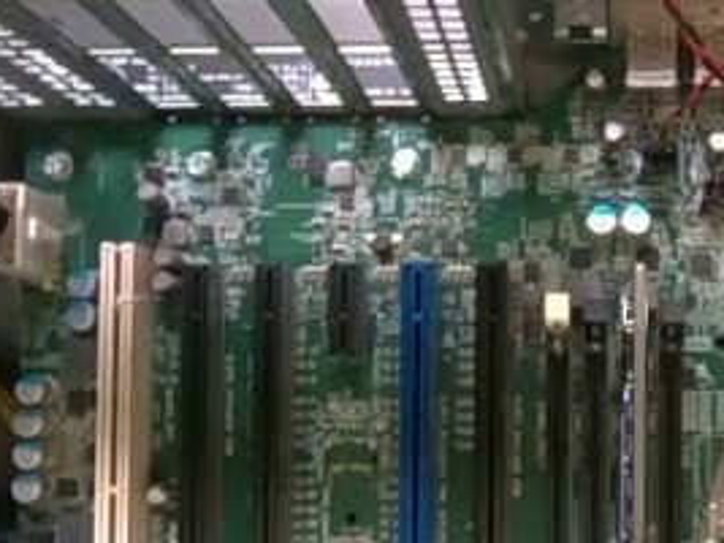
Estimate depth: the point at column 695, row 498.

Roughly 0.278 m.

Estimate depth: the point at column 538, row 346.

Roughly 0.295 m.

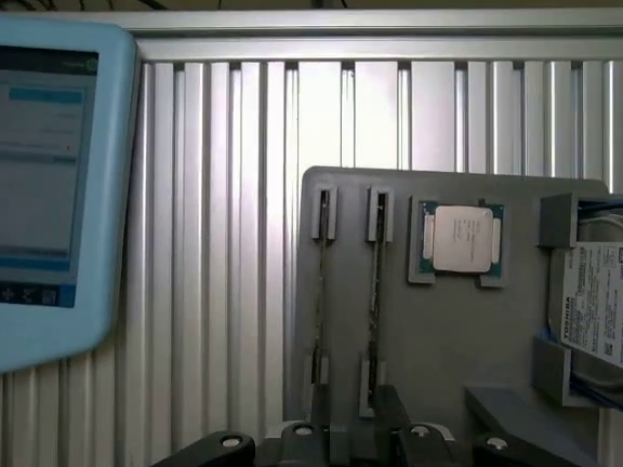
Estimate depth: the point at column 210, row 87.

Roughly 0.303 m.

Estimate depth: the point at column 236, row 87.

Roughly 0.304 m.

